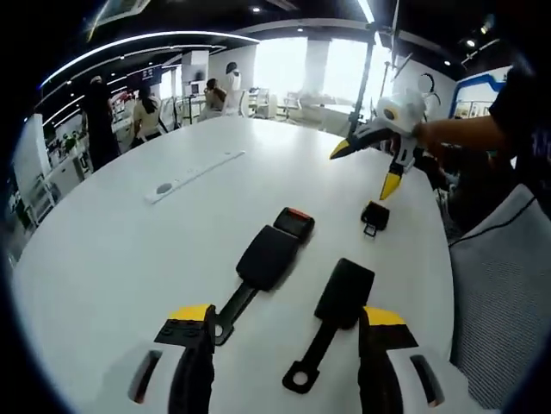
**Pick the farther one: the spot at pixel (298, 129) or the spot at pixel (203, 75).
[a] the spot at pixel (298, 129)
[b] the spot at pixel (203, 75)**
b

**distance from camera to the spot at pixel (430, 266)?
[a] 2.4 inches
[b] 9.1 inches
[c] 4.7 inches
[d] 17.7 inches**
b

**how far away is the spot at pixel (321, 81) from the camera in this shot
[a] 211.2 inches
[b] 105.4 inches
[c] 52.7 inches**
b

